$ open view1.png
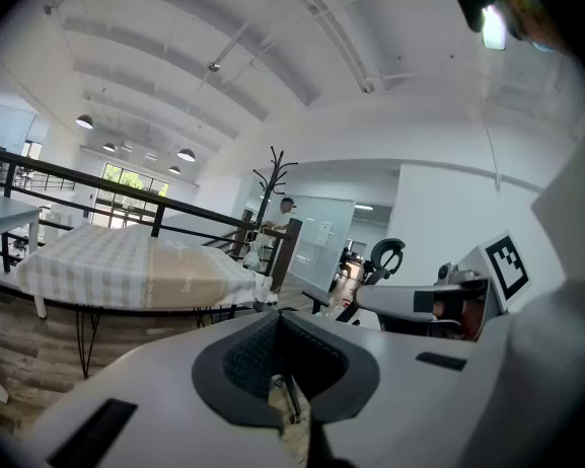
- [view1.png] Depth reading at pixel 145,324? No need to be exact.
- Approx. 0.8 metres.
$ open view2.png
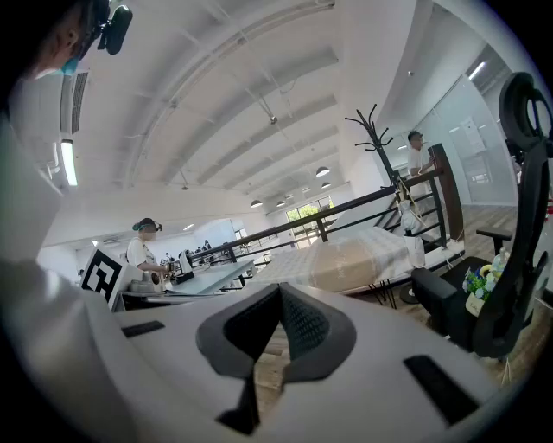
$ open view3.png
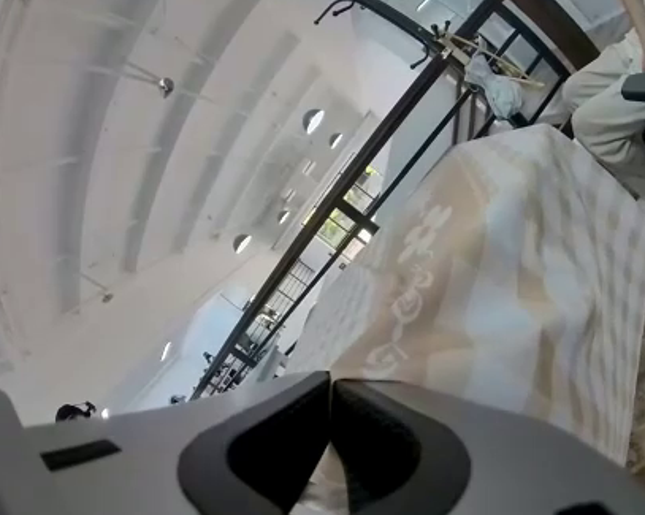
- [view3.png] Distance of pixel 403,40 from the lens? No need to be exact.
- Approx. 2.7 metres.
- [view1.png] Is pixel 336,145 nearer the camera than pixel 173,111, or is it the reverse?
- Pixel 336,145.
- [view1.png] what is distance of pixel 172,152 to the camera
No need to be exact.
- Approx. 4.2 metres.
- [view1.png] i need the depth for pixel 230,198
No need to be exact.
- Approx. 4.0 metres.
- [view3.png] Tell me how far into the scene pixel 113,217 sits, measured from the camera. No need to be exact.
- Approx. 3.2 metres.
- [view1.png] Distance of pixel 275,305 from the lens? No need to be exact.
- Approx. 2.1 metres.
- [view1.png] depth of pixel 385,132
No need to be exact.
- Approx. 1.6 metres.
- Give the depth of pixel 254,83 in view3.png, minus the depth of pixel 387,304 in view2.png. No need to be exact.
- 2.9 metres.
